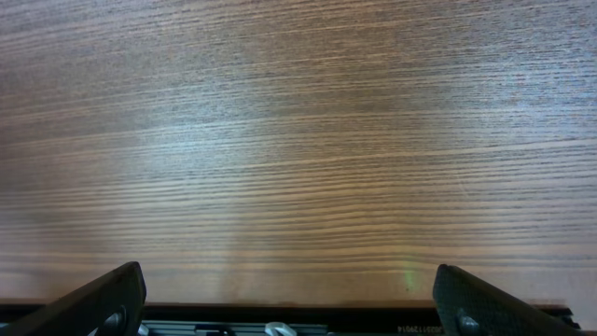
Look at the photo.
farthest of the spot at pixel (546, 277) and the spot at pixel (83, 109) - the spot at pixel (546, 277)
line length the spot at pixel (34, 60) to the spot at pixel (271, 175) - 15 centimeters
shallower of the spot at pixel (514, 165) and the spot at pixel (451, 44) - the spot at pixel (451, 44)
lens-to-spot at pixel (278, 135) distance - 18 centimeters
